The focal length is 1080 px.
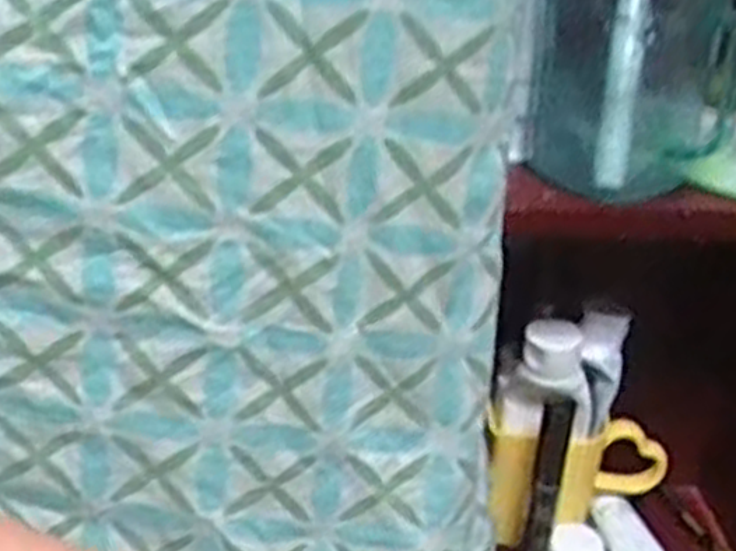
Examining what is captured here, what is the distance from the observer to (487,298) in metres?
0.479

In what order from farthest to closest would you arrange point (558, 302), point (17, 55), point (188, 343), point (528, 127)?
point (558, 302), point (528, 127), point (188, 343), point (17, 55)

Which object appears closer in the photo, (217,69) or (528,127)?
(217,69)

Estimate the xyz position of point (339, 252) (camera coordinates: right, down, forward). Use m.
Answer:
(-0.012, -0.010, 0.446)

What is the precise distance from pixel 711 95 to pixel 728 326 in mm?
191

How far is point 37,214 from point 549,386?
0.320 meters

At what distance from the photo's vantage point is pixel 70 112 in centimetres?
41.6

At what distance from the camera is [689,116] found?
541 millimetres

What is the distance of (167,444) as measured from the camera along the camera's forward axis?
48.0 centimetres

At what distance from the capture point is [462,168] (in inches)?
17.47

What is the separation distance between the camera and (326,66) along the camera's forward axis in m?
0.417

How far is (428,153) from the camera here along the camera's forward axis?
17.20 inches

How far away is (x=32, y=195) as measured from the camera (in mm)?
430

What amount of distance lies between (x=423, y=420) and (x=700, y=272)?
0.810ft

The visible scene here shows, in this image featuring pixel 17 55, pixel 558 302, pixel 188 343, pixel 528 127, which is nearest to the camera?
pixel 17 55

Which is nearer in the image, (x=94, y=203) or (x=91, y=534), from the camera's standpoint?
(x=94, y=203)

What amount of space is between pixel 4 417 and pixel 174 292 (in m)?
0.099

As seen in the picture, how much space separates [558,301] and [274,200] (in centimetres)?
26.7

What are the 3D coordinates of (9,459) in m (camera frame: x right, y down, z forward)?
(-0.161, 0.083, 0.483)

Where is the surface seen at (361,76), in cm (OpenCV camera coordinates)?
(-0.2, -7.7, 41.8)

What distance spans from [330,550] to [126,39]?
251mm

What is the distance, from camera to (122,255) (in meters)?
0.442

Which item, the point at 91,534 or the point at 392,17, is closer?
the point at 392,17
